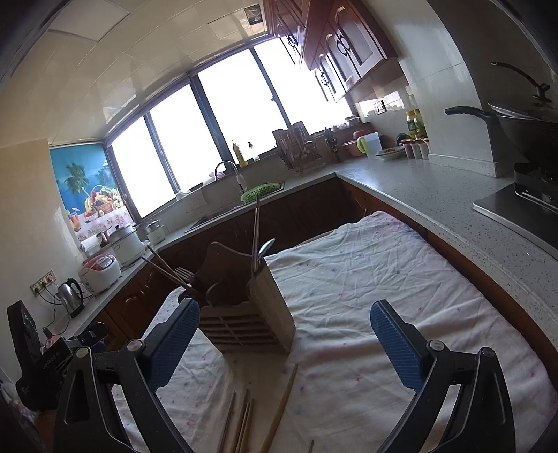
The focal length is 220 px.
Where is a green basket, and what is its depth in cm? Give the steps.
Pixel: (247, 197)
Edges: (241, 200), (277, 182)
Size in the image = √((277 - 241)² + (200 - 182)²) = 40 px
Physical size ≈ 28.0 cm
Depth = focal length · physical size / size in the image = 220 · 28.0 / 40 = 154.0 cm
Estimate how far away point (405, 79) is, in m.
0.791
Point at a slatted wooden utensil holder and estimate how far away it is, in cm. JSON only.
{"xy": [247, 315], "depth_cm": 27.4}
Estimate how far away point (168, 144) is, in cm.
186.6
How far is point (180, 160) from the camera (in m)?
1.933
